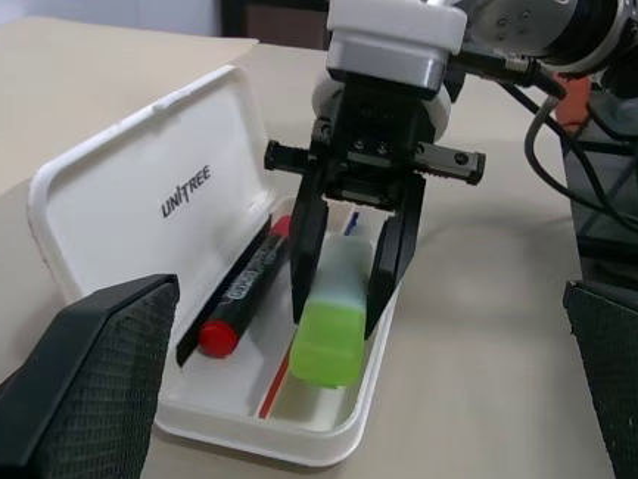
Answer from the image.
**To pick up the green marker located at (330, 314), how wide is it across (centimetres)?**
approx. 2.5 centimetres

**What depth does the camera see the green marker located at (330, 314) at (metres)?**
approx. 0.229 metres

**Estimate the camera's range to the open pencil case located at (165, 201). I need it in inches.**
approx. 9.4 inches

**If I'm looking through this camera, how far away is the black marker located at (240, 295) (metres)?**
approx. 0.252 metres

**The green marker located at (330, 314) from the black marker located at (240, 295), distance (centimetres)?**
approx. 4.6 centimetres

